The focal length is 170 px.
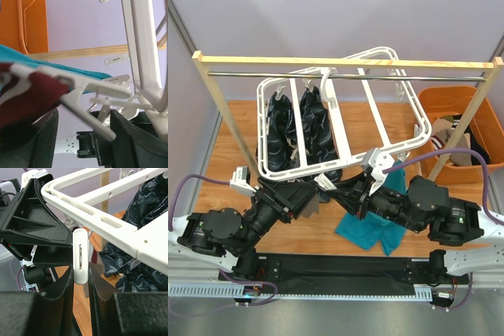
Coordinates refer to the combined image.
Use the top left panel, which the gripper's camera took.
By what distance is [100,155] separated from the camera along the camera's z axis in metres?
0.20

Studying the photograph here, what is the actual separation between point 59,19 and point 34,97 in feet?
2.83

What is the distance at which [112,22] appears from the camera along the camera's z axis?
85.2 centimetres

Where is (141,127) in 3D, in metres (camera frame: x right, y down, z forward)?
(0.075, 0.056, 0.219)

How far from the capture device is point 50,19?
2.909 ft

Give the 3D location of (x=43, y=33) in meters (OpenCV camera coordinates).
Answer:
(-0.199, -0.245, 0.845)

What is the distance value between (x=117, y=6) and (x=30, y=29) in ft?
1.46

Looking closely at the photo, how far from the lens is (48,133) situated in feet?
0.35

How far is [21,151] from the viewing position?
0.06m

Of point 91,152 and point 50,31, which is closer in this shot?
point 91,152

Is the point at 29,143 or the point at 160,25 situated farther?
the point at 160,25

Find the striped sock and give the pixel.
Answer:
(25,95)

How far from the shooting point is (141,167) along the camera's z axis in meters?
0.07

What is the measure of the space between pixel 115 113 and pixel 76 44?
0.77m

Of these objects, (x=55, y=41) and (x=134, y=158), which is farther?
(x=55, y=41)

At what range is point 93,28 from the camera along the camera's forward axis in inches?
33.91

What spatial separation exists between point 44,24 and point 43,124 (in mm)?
821

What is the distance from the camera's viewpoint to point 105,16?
860 millimetres
